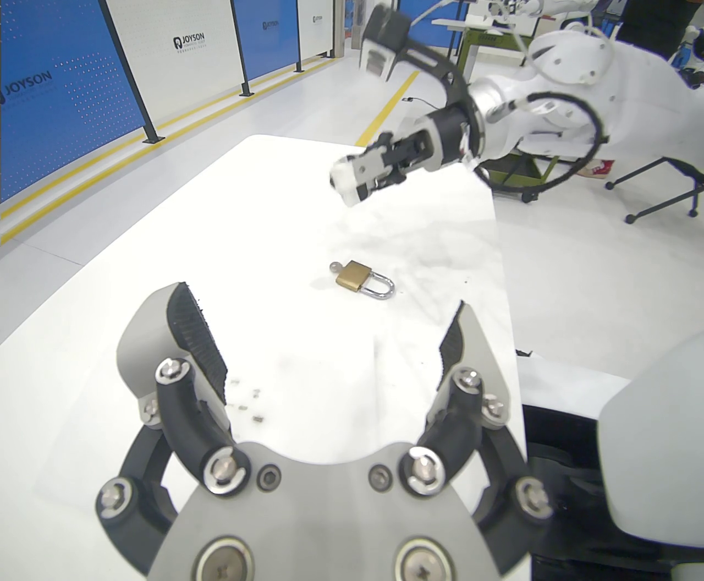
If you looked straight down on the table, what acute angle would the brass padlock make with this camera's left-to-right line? 20 deg
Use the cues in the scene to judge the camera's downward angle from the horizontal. 50 deg
